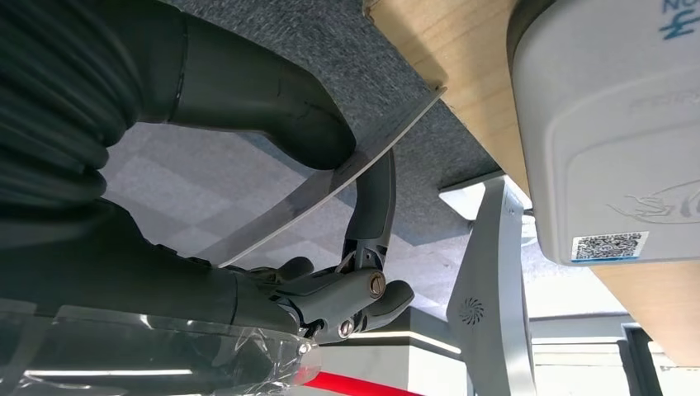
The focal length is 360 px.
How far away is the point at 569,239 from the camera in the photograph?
0.420 feet

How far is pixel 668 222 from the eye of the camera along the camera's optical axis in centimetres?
11.1

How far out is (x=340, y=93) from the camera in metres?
1.072

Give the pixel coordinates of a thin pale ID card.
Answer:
(331, 177)

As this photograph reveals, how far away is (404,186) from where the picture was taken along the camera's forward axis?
151.7cm

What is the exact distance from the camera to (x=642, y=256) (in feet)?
0.426

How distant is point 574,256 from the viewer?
0.137m

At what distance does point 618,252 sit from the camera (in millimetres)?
130

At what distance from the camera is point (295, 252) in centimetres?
246.5

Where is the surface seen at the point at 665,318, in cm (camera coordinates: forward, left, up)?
(28.8, -25.9, -9.5)
